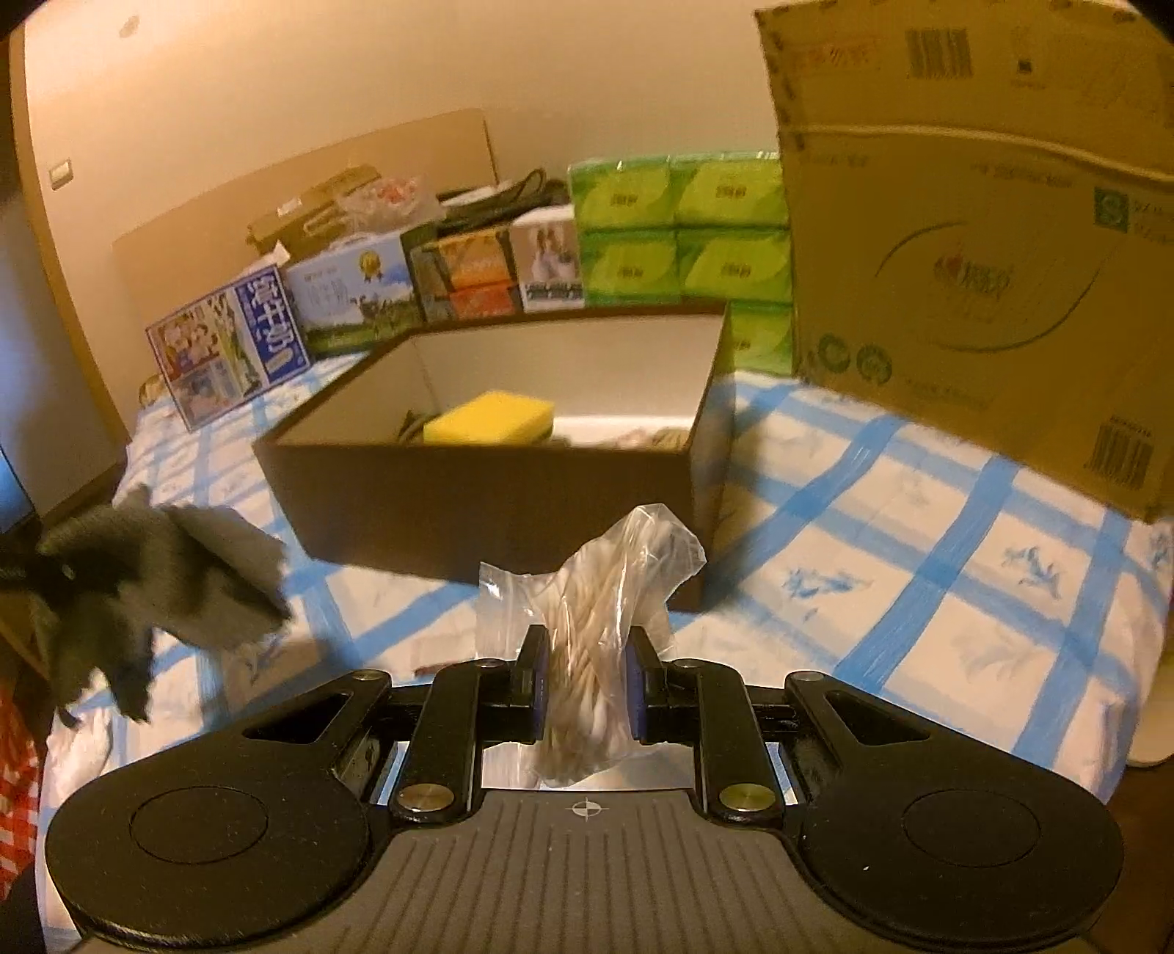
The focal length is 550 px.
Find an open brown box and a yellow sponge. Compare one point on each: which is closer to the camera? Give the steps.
Open brown box: at (499, 483), depth ≈ 31.1 cm
Yellow sponge: at (491, 418), depth ≈ 46.5 cm
Compare the depths: 31.1 < 46.5
Answer: open brown box
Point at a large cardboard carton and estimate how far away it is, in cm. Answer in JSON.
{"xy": [984, 249], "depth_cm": 30.5}
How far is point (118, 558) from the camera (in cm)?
20.4
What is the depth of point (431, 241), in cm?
87.7
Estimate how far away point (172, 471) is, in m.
0.690
